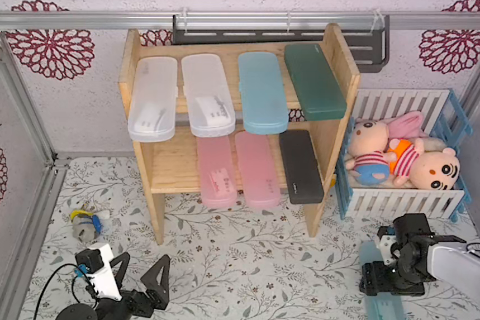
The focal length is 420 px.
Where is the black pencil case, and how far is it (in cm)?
(303, 173), 89.6 cm
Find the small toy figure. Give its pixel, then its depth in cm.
(86, 227), 101.8 cm
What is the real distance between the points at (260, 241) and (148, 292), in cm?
44.5
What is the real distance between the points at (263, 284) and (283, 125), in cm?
44.4
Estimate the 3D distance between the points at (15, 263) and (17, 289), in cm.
10.0
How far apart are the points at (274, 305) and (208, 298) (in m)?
0.150
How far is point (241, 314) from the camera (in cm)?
92.7
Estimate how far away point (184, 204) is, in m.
1.129
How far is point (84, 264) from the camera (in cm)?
61.9
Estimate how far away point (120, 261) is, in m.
0.753
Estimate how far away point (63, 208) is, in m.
1.122
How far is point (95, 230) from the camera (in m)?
1.032
